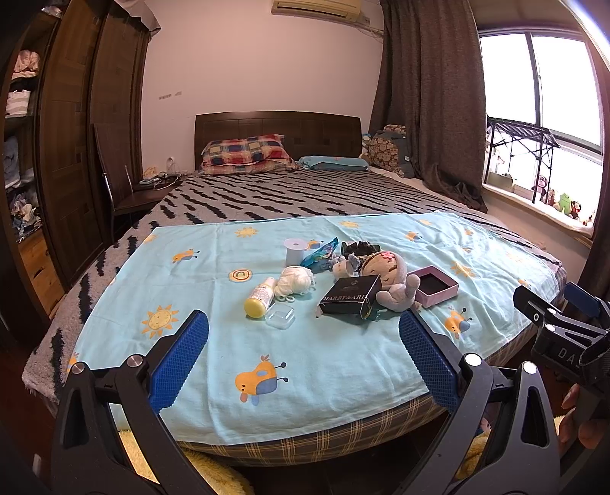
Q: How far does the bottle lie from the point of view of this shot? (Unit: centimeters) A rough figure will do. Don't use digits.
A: Thirty-two centimetres
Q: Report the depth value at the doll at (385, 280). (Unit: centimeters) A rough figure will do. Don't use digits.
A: Thirty-five centimetres
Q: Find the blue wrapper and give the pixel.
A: (319, 256)
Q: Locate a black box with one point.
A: (351, 299)
